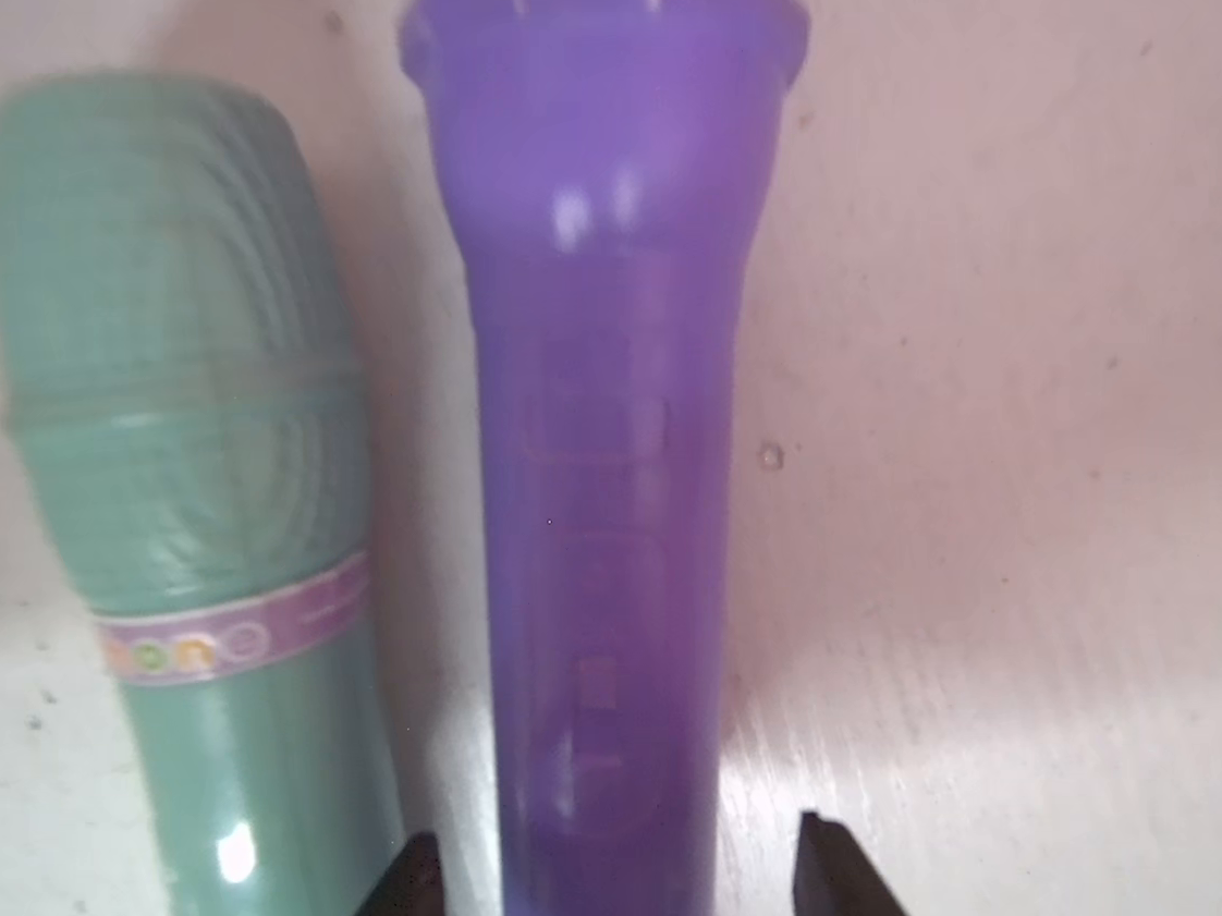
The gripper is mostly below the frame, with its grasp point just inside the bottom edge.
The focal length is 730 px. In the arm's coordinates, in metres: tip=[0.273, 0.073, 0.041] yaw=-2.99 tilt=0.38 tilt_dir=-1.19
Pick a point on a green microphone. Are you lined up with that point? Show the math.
Green microphone: at (175, 336)
Where the gripper would land: (624, 867)
Gap right in the image ≈ -0.053 m
Gap up in the image ≈ 0.064 m
Image right, in the arm's axes = (cos(yaw), sin(yaw)) = (cos(-2.99), sin(-2.99)) = (-0.989, -0.151)
Image up, in the arm's axes = (-sin(yaw), cos(yaw)) = (0.151, -0.989)
Move = gap right × image right + gap up × image up = -0.053 × (-0.989, -0.151) + 0.064 × (0.151, -0.989) = (0.062, -0.055) m
Target = tip + move = (0.273, 0.073) + (0.062, -0.055) = (0.335, 0.018) m
Length of the move = √(0.062² + (-0.055)²) = 0.083 m
Lined up (within 0.02 m)? 0.083 ≥ 0.02, so no
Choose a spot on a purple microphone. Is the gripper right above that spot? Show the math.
Purple microphone: at (603, 27)
Where the gripper would land: (624, 867)
Gap right in the image ≈ -0.001 m
Gap up in the image ≈ 0.092 m
Image right, in the arm's axes = (cos(yaw), sin(yaw)) = (cos(-2.99), sin(-2.99)) = (-0.989, -0.151)
Image up, in the arm's axes = (-sin(yaw), cos(yaw)) = (0.151, -0.989)
Move = gap right × image right + gap up × image up = -0.001 × (-0.989, -0.151) + 0.092 × (0.151, -0.989) = (0.015, -0.091) m
Target = tip + move = (0.273, 0.073) + (0.015, -0.091) = (0.288, -0.018) m
Length of the move = √(0.015² + (-0.091)²) = 0.092 m
Lined up (within 0.02 m)? 0.092 ≥ 0.02, so no
